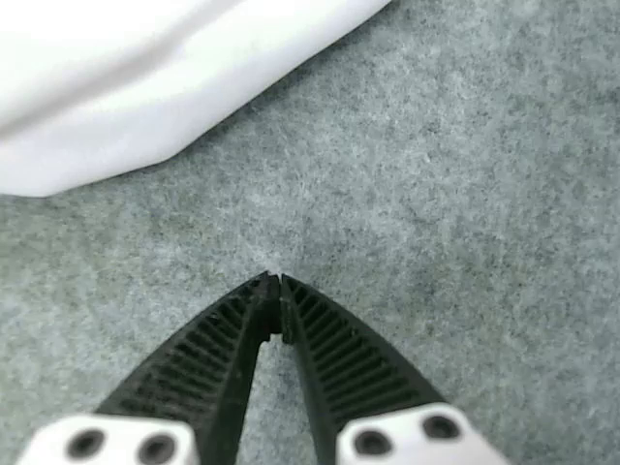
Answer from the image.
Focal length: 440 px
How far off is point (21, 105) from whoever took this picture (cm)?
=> 13.4 centimetres
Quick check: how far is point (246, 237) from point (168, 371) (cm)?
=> 5.2 centimetres
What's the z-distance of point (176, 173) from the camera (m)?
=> 0.137 metres
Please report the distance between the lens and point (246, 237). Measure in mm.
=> 136 millimetres
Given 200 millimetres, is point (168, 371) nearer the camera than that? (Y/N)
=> Y
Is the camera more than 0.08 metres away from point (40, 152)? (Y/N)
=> Y
